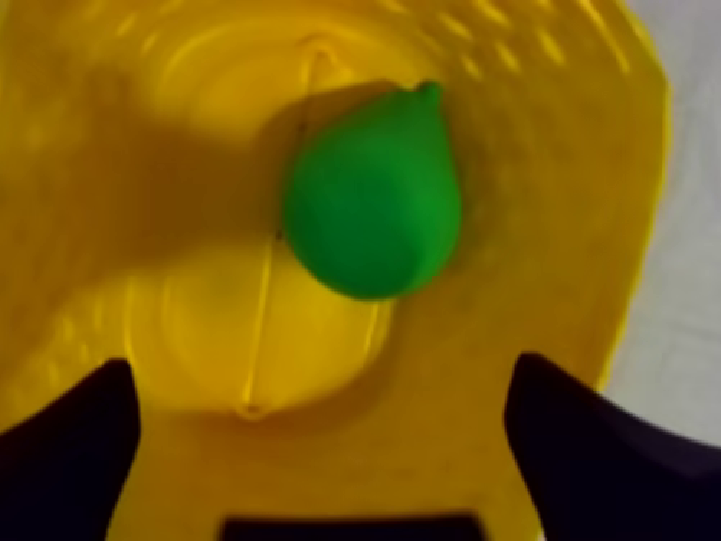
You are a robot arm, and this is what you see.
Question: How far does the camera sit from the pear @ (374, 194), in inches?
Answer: 6.8 inches

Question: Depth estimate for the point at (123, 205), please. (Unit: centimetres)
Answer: 19.7 centimetres

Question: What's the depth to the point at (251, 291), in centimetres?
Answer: 23.6 centimetres

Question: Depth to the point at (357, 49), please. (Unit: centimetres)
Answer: 21.5 centimetres

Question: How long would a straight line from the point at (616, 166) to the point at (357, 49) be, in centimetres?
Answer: 11.3 centimetres

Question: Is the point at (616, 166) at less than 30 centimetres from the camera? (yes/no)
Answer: Yes

